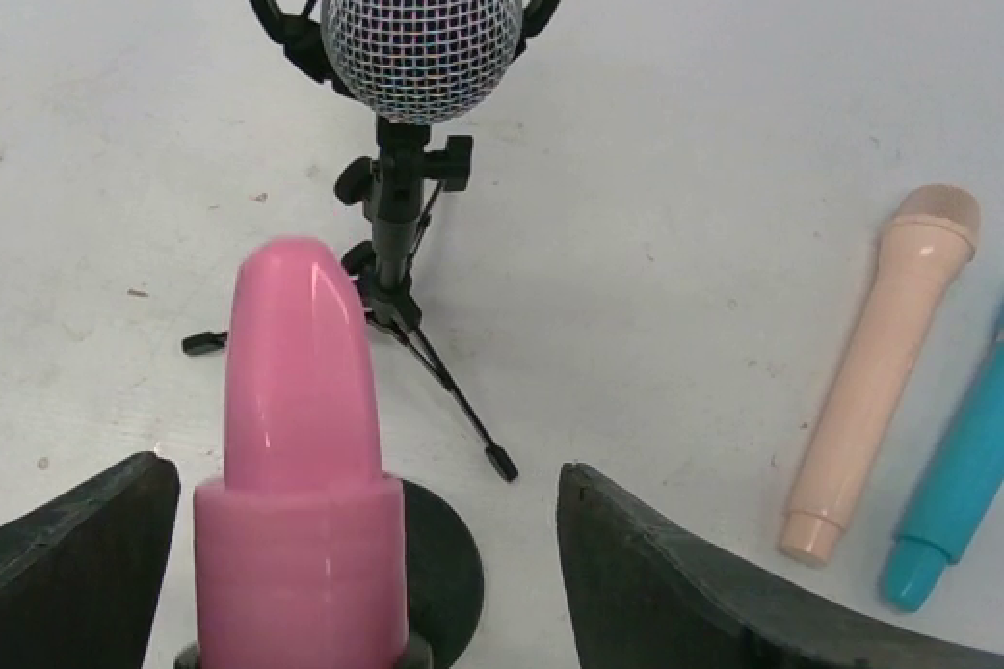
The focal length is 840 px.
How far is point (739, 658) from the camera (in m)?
0.07
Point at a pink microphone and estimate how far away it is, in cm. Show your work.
Position in the image: (295, 544)
Edge pixels: (196, 540), (404, 532)
Apparent size = √((404 − 196)² + (540 − 532)²) = 208 px
Physical size ≈ 3.0 cm
Distance = focal length × physical size ÷ apparent size = 840 × 3.0 ÷ 208 = 12.1 cm
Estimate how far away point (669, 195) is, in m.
0.52
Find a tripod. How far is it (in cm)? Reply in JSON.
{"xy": [396, 226], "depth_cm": 33.7}
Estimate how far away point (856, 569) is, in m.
0.47
